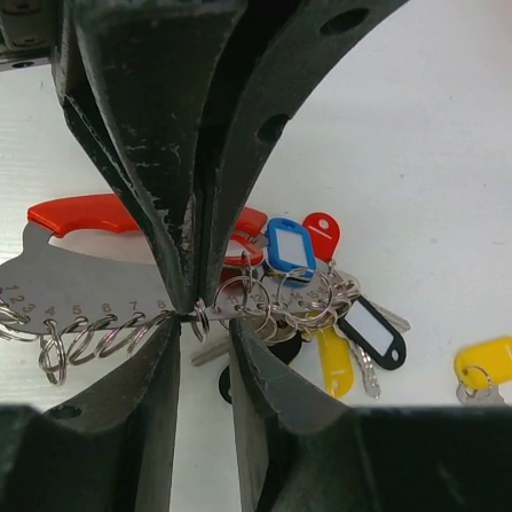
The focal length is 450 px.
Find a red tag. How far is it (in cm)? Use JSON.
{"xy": [323, 229], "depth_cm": 24.2}
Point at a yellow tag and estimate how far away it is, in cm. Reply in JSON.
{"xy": [497, 361], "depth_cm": 24.0}
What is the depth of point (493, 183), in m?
0.279
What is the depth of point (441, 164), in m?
0.275
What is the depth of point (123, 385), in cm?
8.8
